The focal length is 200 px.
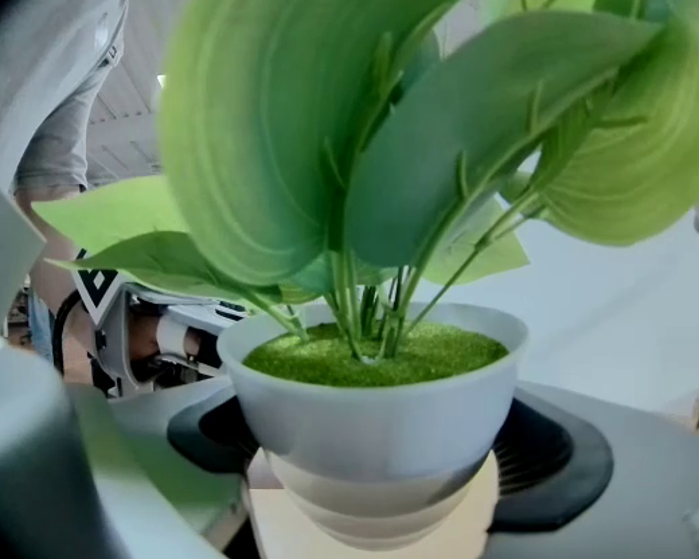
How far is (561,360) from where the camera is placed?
0.40 m

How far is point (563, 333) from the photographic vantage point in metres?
0.41

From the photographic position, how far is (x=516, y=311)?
1.961 feet

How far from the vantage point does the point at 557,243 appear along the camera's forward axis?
45.9 centimetres

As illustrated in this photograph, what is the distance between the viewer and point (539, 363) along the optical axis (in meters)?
0.47

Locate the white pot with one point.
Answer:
[378, 407]

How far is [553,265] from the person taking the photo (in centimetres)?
47.3

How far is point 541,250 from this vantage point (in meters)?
0.52

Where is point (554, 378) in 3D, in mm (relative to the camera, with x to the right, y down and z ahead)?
(635, 317, 409)

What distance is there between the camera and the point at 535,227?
1.776 ft
